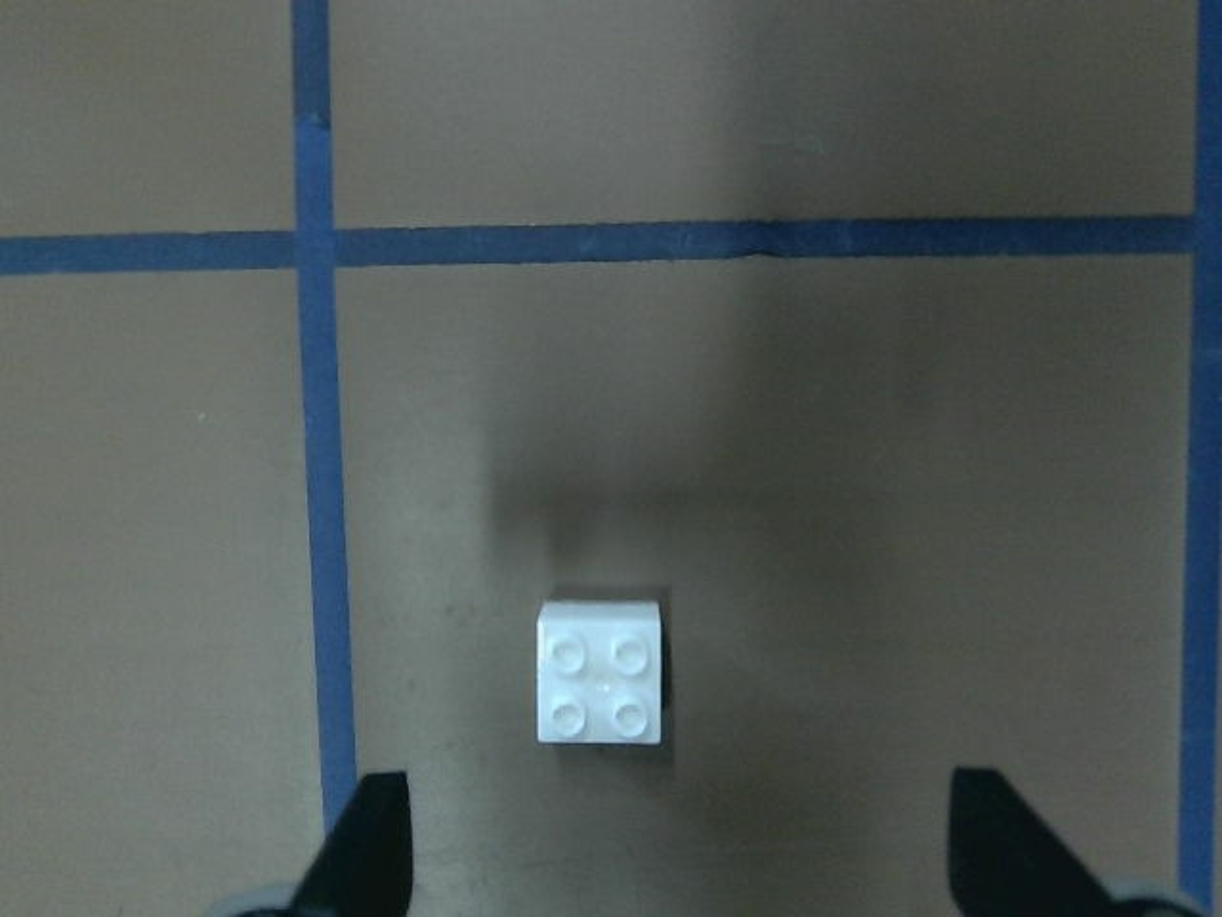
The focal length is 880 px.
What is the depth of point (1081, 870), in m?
0.11
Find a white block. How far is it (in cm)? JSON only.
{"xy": [600, 648], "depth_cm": 22.0}
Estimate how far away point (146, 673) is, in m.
0.23
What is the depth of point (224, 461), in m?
0.23
